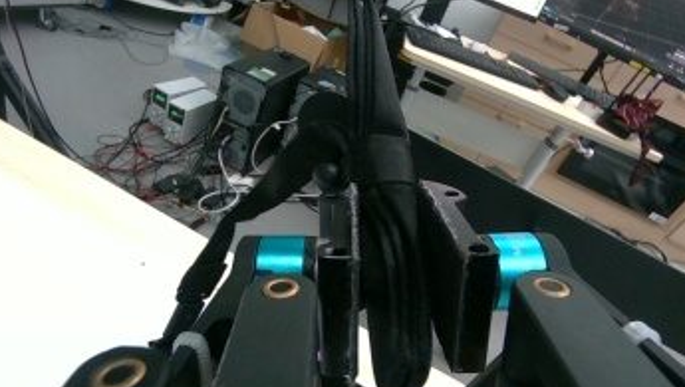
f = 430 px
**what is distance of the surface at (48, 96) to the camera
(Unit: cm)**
157.1 centimetres

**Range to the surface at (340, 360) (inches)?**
3.2 inches

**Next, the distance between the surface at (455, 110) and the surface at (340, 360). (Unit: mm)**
1675 millimetres

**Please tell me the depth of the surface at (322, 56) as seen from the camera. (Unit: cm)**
231.5 centimetres

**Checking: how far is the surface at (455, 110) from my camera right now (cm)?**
166.0 centimetres

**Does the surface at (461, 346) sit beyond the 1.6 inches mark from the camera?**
yes

